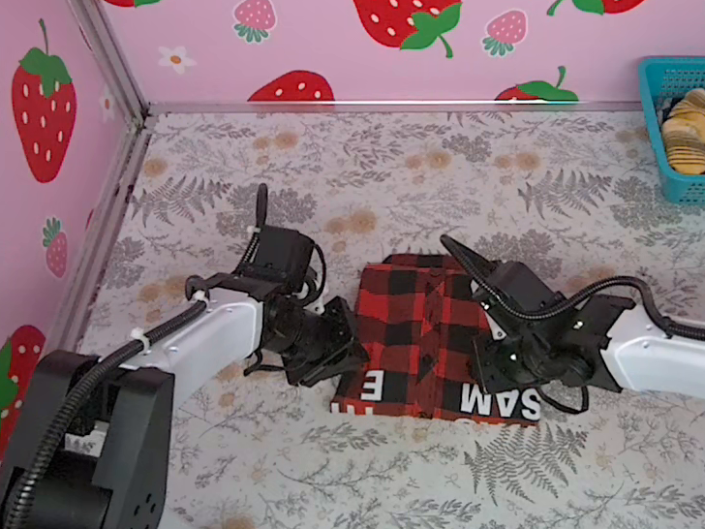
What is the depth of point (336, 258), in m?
1.041
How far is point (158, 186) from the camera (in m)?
1.129
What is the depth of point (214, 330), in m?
0.586
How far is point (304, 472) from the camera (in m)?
0.849
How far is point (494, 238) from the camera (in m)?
1.063
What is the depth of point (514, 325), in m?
0.706
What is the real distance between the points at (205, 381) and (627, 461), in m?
0.535
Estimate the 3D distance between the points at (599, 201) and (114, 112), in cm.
83.2
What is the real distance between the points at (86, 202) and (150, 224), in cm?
14.8
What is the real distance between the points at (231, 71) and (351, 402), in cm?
62.4
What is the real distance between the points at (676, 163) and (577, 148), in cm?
19.2
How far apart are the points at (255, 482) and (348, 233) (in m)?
0.368
